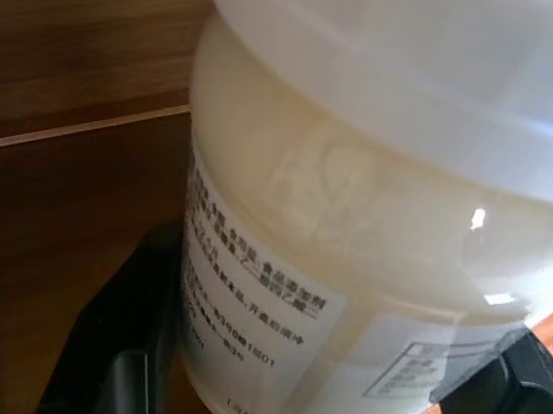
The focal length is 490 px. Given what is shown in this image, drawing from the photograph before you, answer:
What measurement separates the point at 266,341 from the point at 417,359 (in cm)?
1.9

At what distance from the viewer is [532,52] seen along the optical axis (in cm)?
4.2

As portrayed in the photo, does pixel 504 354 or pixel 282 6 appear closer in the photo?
pixel 282 6

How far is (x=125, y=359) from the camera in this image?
0.067m

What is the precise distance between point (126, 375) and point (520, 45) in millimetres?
63

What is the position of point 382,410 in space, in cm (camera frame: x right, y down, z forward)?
(1.6, 3.1, 7.3)

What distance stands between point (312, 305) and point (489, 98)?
0.097ft

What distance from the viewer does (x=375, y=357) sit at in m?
0.061

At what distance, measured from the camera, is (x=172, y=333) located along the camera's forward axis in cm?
8.1

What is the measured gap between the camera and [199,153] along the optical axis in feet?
0.199

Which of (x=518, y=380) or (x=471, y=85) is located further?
(x=518, y=380)

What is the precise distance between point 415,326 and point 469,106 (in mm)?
26

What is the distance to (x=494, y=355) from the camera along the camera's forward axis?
0.067 metres

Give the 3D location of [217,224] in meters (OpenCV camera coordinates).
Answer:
(-0.007, 0.002, 0.060)

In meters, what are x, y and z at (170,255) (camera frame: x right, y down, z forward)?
(-0.018, 0.008, 0.081)

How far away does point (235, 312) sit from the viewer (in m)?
0.064

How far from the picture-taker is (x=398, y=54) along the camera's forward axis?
46 mm

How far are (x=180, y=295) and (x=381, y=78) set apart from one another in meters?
0.051

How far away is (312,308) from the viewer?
0.189 feet

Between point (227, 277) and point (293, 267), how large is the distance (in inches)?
0.42
